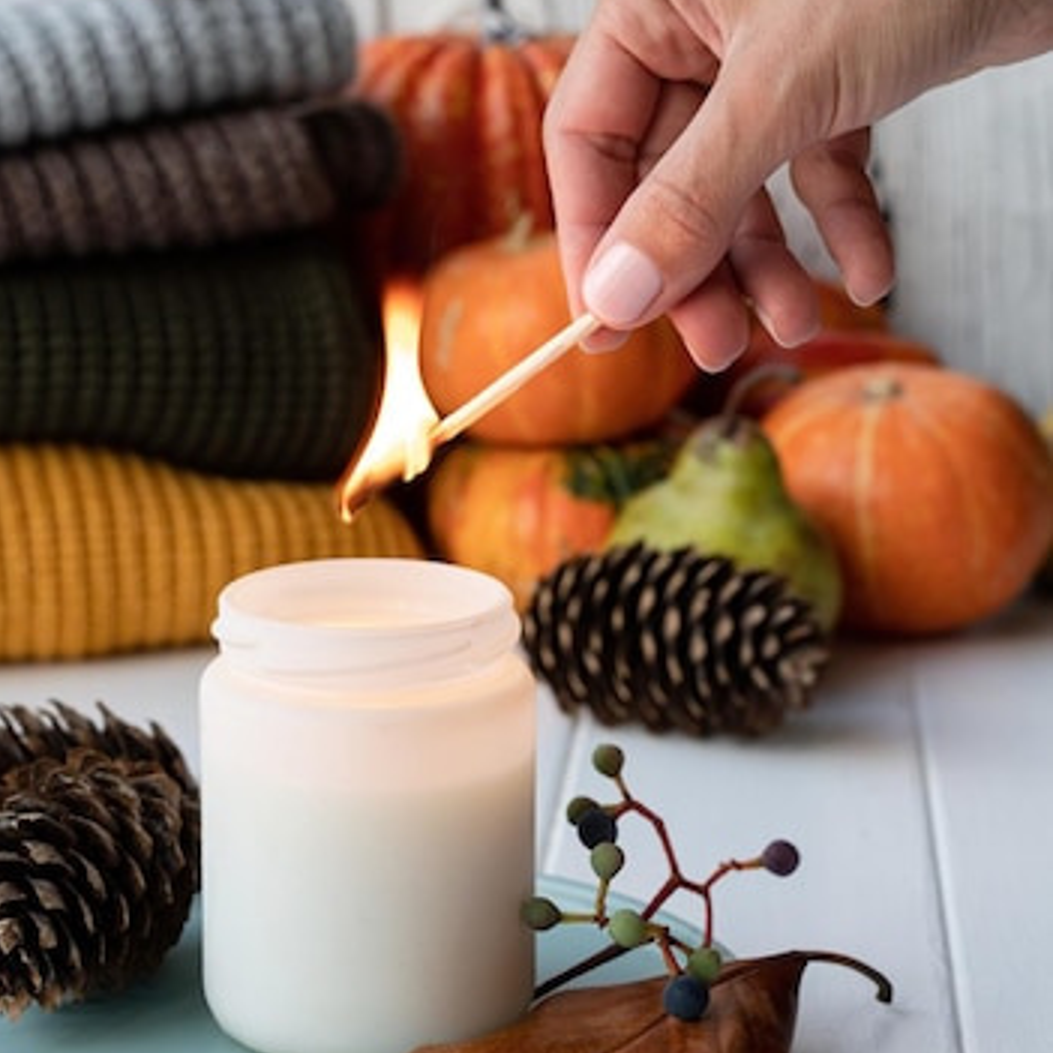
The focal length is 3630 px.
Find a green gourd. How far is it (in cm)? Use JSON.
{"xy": [736, 514], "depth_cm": 105.5}
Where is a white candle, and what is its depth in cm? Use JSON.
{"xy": [364, 811], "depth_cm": 71.2}
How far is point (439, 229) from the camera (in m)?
1.253
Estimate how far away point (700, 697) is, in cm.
98.2
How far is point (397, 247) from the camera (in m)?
1.245
